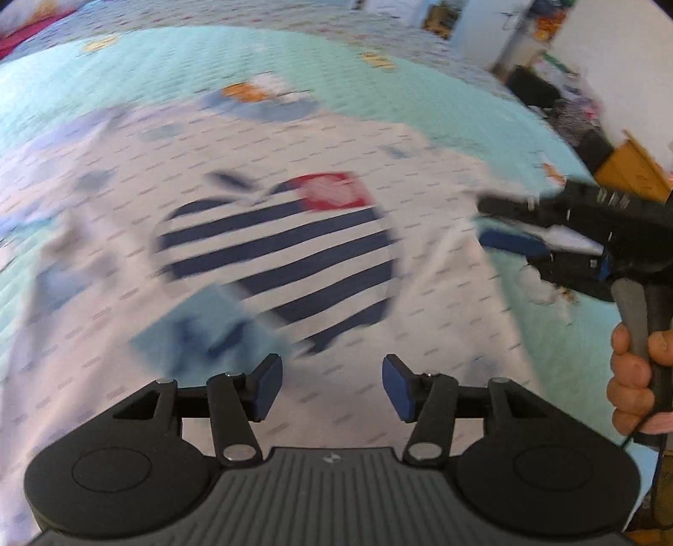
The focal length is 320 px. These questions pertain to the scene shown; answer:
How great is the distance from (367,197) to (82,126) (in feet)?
0.996

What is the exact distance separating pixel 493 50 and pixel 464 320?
8.950 feet

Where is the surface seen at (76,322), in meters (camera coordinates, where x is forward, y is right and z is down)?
(0.137, -0.152, 0.027)

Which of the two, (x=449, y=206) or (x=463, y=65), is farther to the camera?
(x=463, y=65)

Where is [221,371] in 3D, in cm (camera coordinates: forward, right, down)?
(15.3, -6.1, 5.2)

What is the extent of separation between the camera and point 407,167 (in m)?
0.309

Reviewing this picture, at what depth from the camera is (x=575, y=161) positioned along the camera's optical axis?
651 mm

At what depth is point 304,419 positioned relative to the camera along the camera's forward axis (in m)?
0.152

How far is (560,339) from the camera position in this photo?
24.7cm

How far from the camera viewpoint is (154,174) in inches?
8.41

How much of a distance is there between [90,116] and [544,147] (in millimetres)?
856

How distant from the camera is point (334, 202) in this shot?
249mm

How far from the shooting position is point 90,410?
0.379 feet

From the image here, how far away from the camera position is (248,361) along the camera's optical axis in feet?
0.528

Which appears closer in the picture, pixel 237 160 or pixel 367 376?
pixel 367 376

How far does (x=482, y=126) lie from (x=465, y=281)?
42.0 cm

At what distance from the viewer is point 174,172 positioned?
22.1 cm

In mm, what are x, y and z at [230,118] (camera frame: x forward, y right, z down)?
(281, -107, -159)

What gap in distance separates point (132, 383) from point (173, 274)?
7.1 centimetres

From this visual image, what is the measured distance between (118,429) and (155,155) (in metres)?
0.240

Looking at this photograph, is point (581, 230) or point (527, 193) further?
point (527, 193)

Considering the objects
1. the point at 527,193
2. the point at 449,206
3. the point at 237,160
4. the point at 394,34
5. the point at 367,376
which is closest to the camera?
the point at 367,376

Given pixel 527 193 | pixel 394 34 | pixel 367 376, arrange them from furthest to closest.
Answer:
pixel 394 34
pixel 527 193
pixel 367 376
